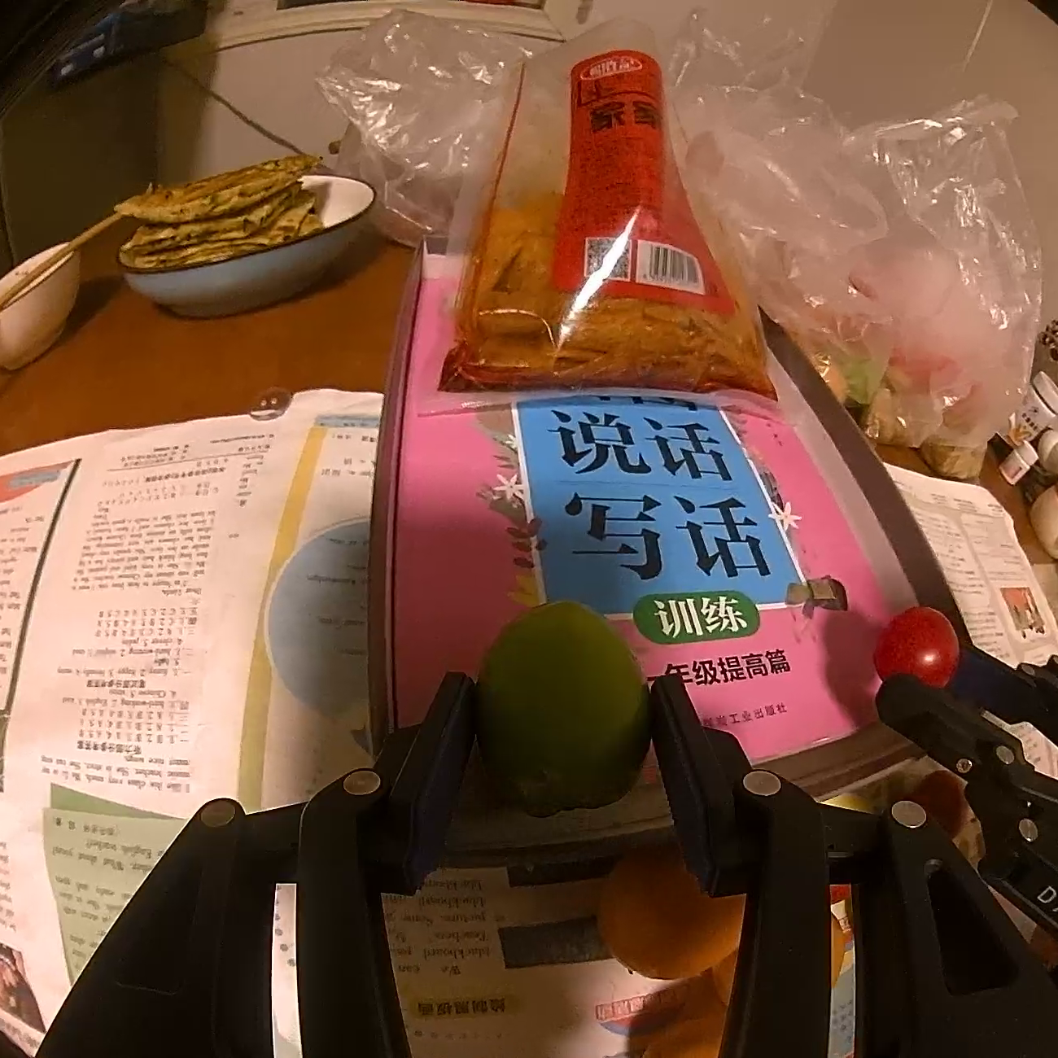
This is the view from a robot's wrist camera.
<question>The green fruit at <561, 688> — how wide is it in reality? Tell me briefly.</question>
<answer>The green fruit at <561, 688> is approximately 40mm in width.</answer>
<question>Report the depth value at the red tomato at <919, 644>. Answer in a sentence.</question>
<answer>The camera is separated from the red tomato at <919, 644> by 133mm.</answer>
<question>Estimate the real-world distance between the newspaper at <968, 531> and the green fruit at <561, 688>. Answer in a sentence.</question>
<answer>Measured point to point, the newspaper at <968, 531> and the green fruit at <561, 688> are 355mm apart.</answer>
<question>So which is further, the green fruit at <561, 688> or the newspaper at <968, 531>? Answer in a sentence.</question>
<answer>Depth comparison of the green fruit at <561, 688> and the newspaper at <968, 531>: the farther is the newspaper.</answer>
